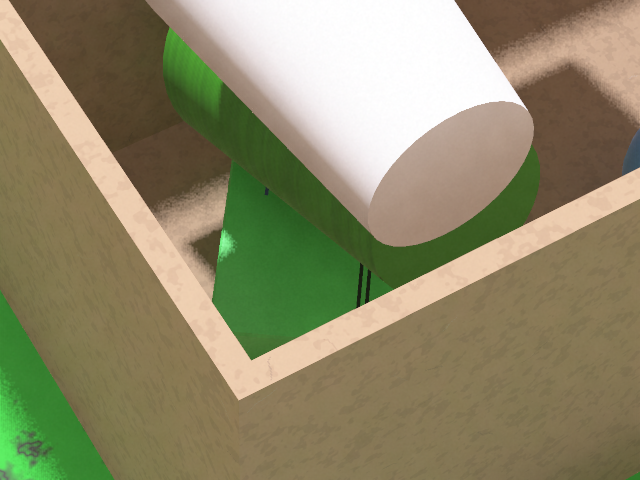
- depth at the spot at pixel (324, 23): 46.8 cm
- the spot at pixel (137, 73) depth from viewpoint: 63.1 cm
- deeper object, the spot at pixel (110, 219) vs the spot at pixel (316, 218): the spot at pixel (316, 218)
